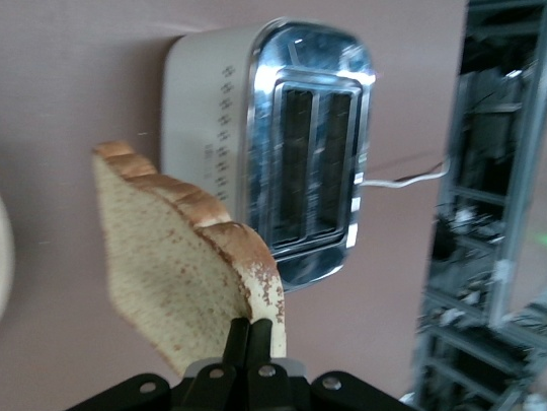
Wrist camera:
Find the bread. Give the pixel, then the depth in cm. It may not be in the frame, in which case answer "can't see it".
<178, 266>, 17.8 centimeters

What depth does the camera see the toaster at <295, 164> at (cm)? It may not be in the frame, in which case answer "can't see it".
Approx. 34.8 centimeters

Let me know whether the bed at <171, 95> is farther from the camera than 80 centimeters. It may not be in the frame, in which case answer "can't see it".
can't see it

